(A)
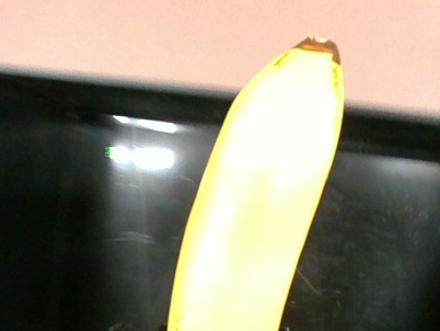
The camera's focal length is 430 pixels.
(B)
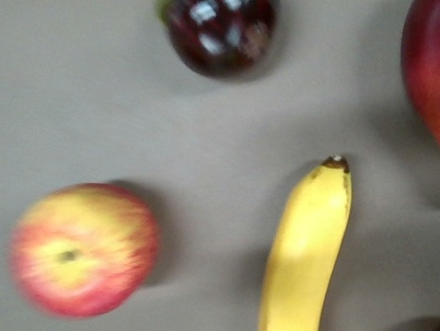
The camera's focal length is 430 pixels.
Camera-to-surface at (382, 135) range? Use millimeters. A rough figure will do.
247 millimetres
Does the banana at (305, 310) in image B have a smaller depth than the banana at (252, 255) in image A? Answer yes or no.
no
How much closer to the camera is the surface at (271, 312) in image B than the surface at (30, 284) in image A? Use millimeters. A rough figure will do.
67 millimetres
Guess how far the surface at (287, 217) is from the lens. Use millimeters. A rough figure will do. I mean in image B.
233 millimetres
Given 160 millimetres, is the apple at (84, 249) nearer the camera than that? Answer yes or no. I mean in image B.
no
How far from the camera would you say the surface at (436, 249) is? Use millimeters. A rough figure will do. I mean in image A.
280 millimetres
